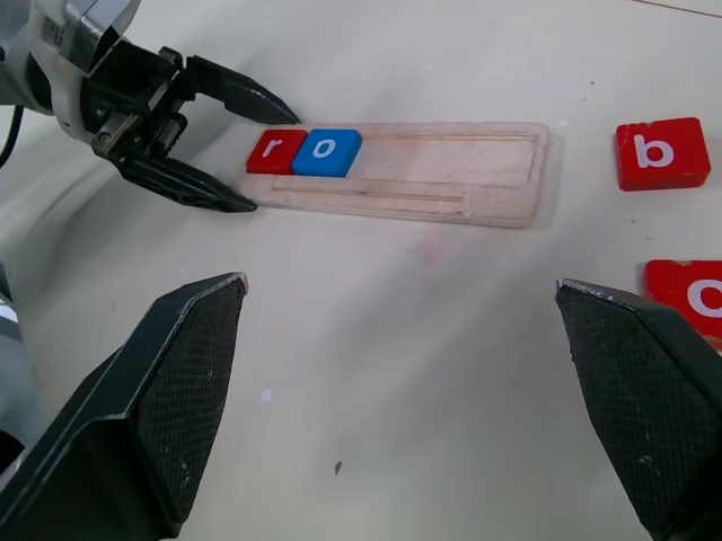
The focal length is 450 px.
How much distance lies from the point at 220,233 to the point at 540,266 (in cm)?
16.3

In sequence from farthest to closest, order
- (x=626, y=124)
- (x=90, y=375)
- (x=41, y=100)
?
(x=41, y=100) > (x=626, y=124) > (x=90, y=375)

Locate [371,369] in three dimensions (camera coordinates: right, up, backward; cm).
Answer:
(0.6, -3.9, -17.3)

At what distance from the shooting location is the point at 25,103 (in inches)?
9.97

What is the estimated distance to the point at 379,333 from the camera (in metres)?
0.18

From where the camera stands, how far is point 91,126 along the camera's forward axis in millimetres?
243

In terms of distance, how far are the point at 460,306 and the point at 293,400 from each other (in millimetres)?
76

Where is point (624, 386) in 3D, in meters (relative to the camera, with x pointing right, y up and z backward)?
(0.047, -0.020, -0.076)

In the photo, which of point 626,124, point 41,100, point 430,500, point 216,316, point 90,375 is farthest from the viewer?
point 41,100

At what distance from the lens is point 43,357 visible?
0.24 m

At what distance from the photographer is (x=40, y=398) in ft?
0.75

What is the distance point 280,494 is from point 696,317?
151mm

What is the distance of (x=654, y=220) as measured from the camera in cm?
16.0

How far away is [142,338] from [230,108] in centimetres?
24.5

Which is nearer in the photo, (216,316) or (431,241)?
(216,316)

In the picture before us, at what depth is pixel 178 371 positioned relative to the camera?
0.224ft

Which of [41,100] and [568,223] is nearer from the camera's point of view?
[568,223]

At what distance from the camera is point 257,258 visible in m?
0.23

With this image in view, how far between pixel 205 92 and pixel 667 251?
260mm

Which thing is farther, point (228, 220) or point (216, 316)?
point (228, 220)

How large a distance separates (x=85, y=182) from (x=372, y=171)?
0.783ft

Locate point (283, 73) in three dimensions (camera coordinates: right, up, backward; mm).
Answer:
(-48, 131, -296)

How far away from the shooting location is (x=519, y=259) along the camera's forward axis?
17.3cm
